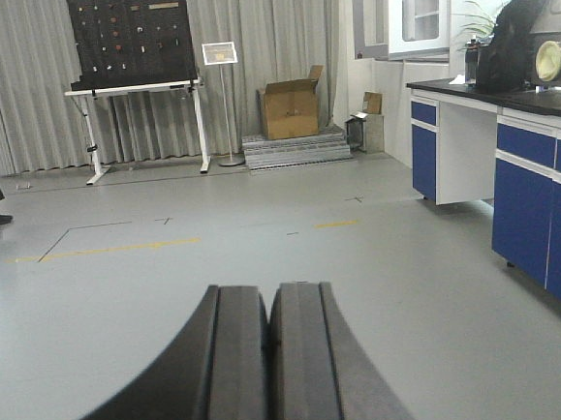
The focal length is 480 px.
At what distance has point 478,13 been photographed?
285.5cm

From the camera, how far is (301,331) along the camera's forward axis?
0.312ft

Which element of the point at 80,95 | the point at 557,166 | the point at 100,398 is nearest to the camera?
the point at 100,398

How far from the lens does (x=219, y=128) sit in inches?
194.92

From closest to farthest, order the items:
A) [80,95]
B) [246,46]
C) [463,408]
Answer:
[463,408] → [80,95] → [246,46]

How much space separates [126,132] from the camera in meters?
4.862

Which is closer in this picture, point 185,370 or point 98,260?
point 185,370

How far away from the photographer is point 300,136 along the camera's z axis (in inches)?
177.54

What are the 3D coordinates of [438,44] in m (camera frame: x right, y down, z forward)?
(0.965, -1.019, 2.937)

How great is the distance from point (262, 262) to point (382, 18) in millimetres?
2350

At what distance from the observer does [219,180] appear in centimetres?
405.4

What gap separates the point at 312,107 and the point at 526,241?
9.286 feet

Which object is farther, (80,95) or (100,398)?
(80,95)

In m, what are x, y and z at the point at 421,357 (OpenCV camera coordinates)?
(0.471, 0.492, 1.632)

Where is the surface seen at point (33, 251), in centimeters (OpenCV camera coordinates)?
(-147.3, 24.5, 284.3)

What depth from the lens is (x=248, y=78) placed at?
4887 millimetres

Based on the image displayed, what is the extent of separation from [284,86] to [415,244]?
228.8cm

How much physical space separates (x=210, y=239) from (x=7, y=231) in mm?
1519

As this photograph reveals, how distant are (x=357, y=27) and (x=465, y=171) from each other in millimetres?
1620

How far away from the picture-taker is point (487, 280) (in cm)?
209.3

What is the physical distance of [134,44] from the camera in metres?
4.026

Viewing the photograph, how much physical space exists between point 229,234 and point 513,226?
4.931ft

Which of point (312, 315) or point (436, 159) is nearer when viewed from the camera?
point (312, 315)
